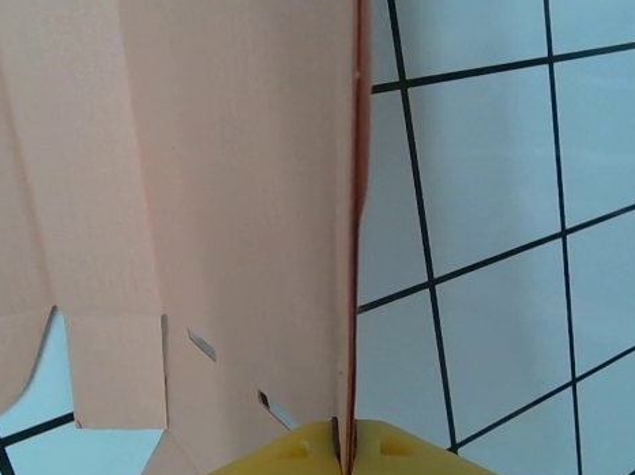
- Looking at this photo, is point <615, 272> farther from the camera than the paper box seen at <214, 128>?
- Yes
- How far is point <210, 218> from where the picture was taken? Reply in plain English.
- Depth: 17.5 centimeters.
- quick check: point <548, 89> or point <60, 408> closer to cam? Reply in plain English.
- Point <60, 408> is closer to the camera.
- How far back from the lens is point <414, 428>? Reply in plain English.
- About 28.3 centimeters.
